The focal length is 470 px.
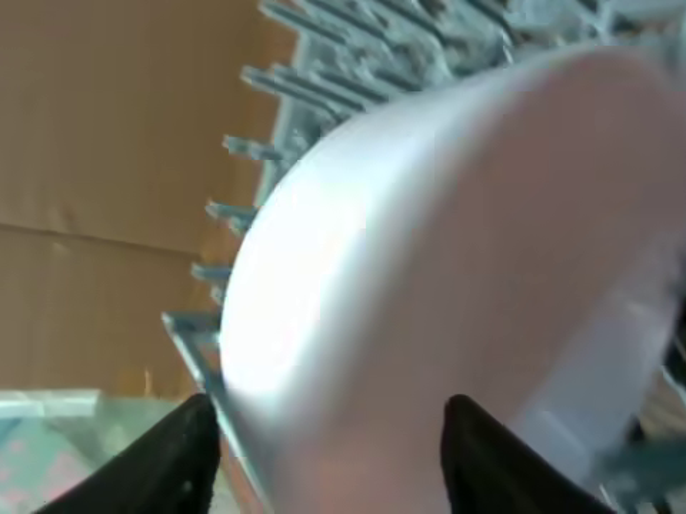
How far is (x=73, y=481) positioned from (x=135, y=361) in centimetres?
18.5

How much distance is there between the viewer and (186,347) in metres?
0.35

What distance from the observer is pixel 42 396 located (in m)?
0.55

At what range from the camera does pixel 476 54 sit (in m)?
0.28

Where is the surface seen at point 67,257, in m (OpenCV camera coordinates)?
(-0.319, 0.001, 0.522)

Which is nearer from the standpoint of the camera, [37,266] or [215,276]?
[215,276]

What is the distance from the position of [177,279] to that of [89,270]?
0.350 feet

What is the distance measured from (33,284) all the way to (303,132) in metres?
0.36

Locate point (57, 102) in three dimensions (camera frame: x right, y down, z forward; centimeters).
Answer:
(-30.4, -16.5, 47.8)

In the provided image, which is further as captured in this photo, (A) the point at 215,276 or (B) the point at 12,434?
(B) the point at 12,434

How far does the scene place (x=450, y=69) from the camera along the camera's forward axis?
0.948 ft

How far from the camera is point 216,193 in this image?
599 mm

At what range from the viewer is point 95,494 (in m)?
0.06

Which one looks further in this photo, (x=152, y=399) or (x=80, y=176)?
(x=152, y=399)

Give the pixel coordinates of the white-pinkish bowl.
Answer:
[463,257]

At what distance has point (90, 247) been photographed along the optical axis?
0.53 meters

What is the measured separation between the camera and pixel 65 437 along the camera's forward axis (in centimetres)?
58.2

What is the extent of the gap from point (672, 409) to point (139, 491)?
0.633ft
